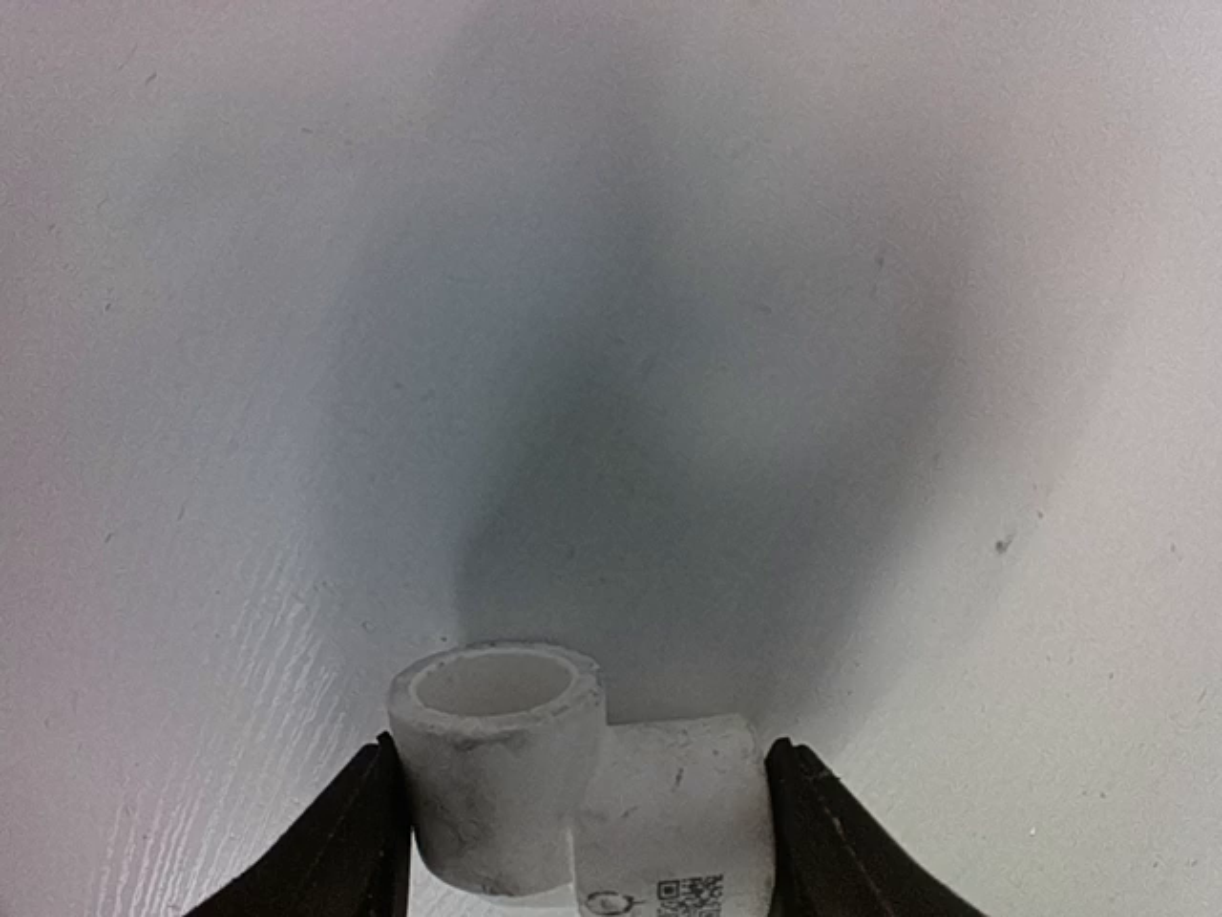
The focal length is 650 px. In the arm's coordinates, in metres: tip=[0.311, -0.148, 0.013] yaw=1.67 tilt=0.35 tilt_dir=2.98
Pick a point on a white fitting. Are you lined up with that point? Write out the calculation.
White fitting: pixel (537, 797)
Going straight down, the gripper lands at: (597, 776)
Gap right in the image ≈ -0.009 m
Gap up in the image ≈ 0.010 m, after correcting for the viewing angle (in raw pixels, the point is below the landing spot)
Image right, in the arm's axes = (cos(yaw), sin(yaw)) = (cos(1.67), sin(1.67)) = (-0.099, 0.995)
Image up, in the arm's axes = (-sin(yaw), cos(yaw)) = (-0.995, -0.099)
Move = gap right × image right + gap up × image up = -0.009 × (-0.099, 0.995) + 0.010 × (-0.995, -0.099) = (-0.009, -0.010) m
Target = tip + move = (0.311, -0.148) + (-0.009, -0.010) = (0.302, -0.158) m
Length of the move = √((-0.009)² + (-0.010)²) = 0.013 m
Lined up (within 0.02 m)? 0.013 < 0.02, so yes
